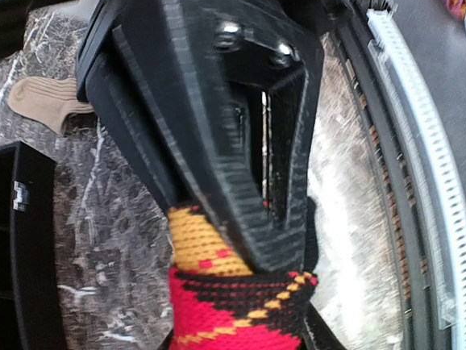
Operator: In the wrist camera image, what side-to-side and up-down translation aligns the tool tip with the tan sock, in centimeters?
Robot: 30.5 cm left; 2.9 cm up.
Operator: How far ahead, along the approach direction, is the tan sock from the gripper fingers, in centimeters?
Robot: About 28.1 cm.
